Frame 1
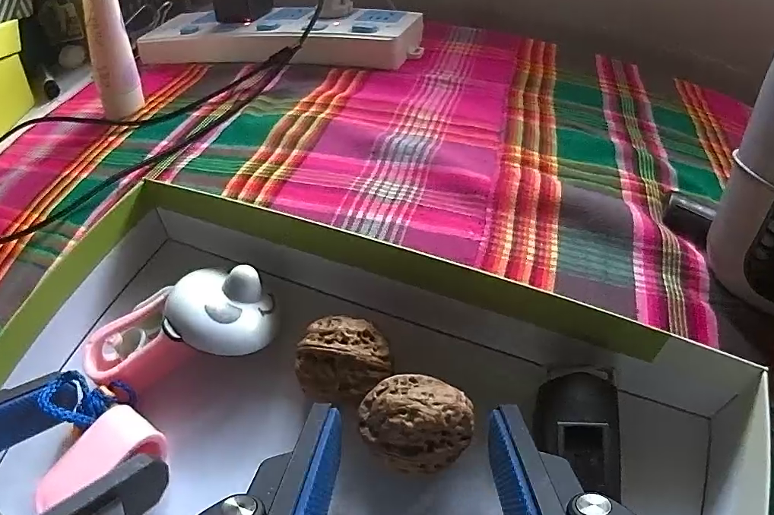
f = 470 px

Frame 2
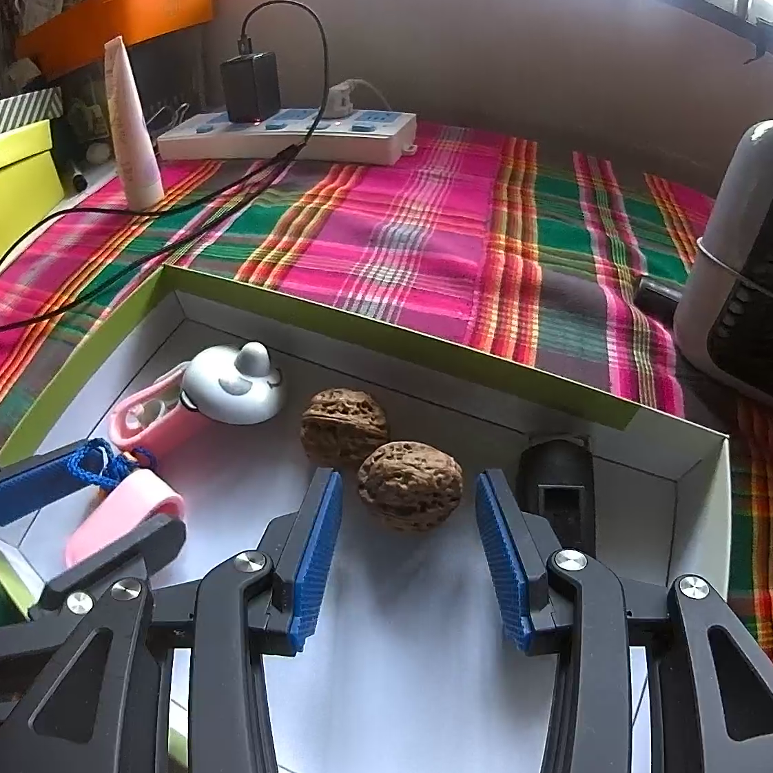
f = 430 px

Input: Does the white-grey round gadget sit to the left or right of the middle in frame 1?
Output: left
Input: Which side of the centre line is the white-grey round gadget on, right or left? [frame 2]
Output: left
